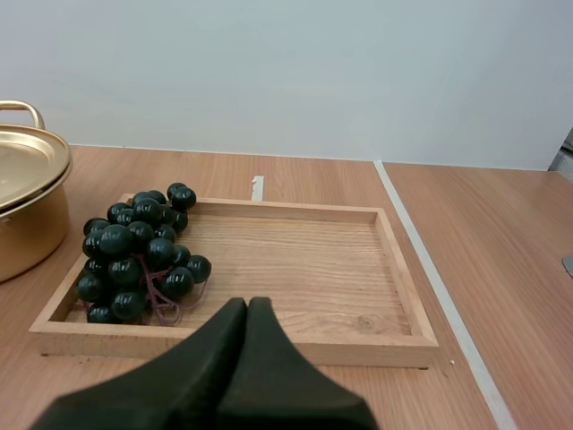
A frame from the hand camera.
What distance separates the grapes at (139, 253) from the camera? 23.8 centimetres
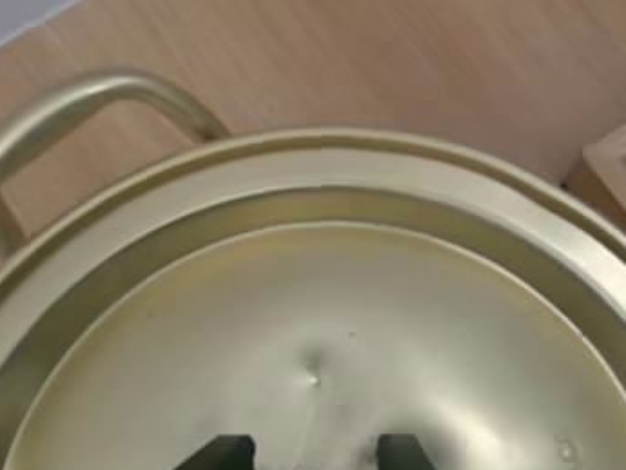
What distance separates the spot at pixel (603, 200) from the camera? 19.6 centimetres
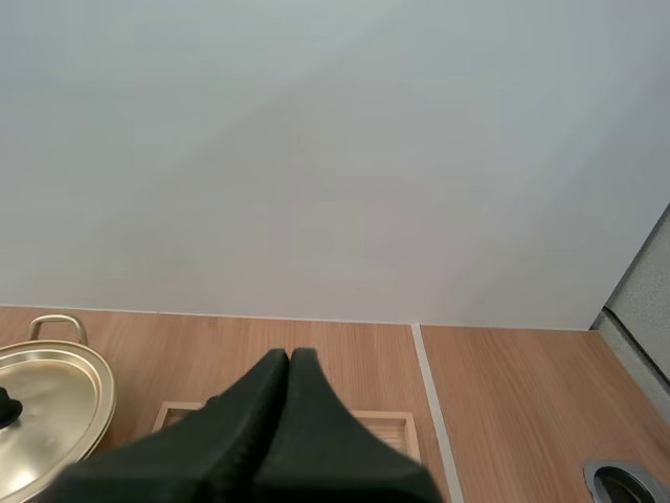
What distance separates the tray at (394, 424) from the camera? 42.4 centimetres
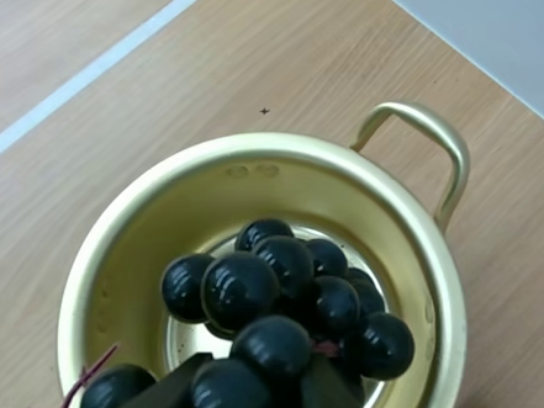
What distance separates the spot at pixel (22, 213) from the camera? 30.2 centimetres
